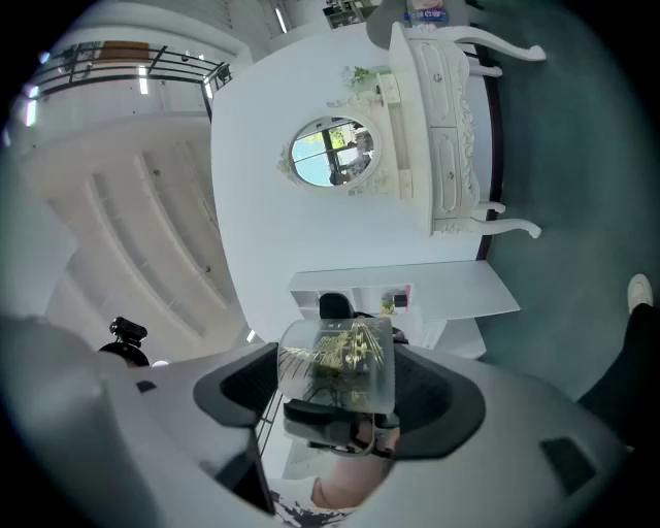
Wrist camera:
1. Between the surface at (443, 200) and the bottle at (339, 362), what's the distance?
77.2 cm.
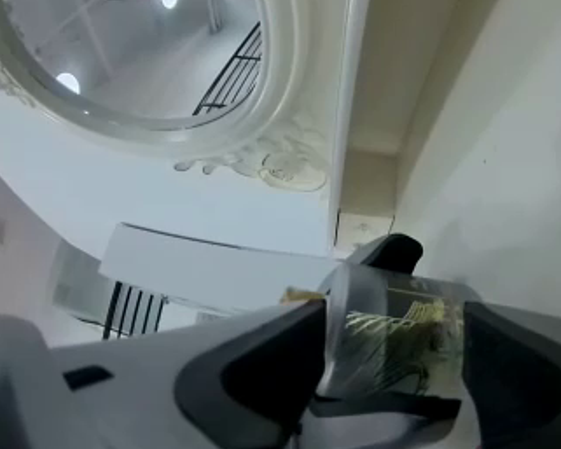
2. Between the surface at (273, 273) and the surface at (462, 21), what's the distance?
112.3 cm.
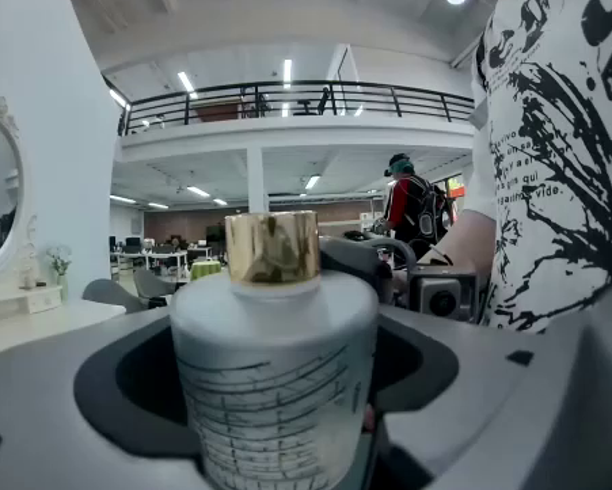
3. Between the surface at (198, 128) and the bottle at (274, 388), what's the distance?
349.3 cm.
